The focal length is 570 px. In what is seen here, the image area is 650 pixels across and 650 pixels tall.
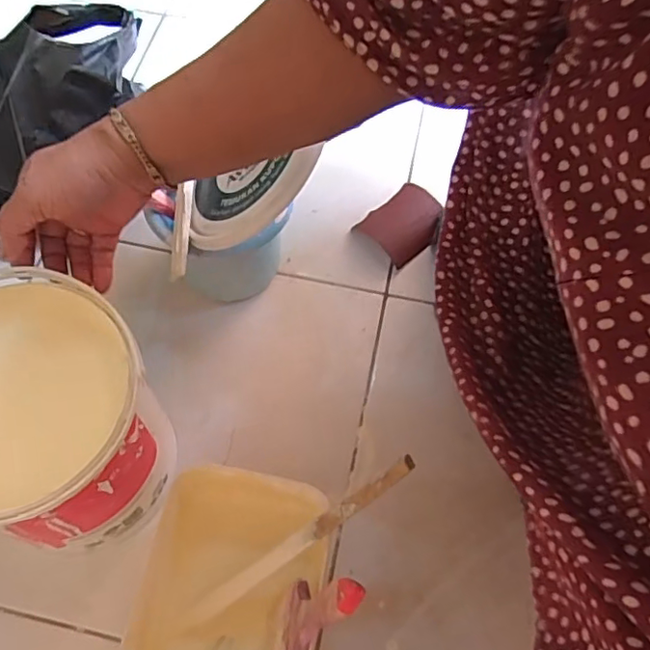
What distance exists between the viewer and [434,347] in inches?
23.98

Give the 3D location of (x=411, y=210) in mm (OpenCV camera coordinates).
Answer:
(100, -133, 682)

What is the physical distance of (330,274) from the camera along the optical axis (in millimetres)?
655

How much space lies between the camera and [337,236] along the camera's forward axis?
0.67 m

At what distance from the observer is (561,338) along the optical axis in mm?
512

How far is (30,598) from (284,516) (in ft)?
0.78

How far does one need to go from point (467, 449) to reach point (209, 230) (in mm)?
324

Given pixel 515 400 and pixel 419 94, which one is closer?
pixel 419 94

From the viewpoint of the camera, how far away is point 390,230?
67.1 centimetres

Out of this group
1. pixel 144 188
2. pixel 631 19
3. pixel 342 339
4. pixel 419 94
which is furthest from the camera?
pixel 342 339

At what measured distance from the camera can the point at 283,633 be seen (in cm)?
41.7

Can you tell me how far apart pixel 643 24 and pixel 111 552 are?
54.2cm

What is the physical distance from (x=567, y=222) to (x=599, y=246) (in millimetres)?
23

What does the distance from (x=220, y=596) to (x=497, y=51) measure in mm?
426

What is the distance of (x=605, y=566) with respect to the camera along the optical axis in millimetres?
267

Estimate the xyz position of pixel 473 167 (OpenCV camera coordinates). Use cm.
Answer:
(12.2, -13.0, 48.9)

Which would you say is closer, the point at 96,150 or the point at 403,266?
the point at 96,150

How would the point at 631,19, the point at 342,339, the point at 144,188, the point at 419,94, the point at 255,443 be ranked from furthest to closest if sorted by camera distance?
1. the point at 342,339
2. the point at 255,443
3. the point at 144,188
4. the point at 419,94
5. the point at 631,19

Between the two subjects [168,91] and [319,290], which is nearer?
[168,91]

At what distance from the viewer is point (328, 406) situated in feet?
1.89

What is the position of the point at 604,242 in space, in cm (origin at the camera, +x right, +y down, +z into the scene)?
(12.1, -3.5, 25.7)

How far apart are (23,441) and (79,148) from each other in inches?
8.04

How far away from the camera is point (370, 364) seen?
23.66 inches
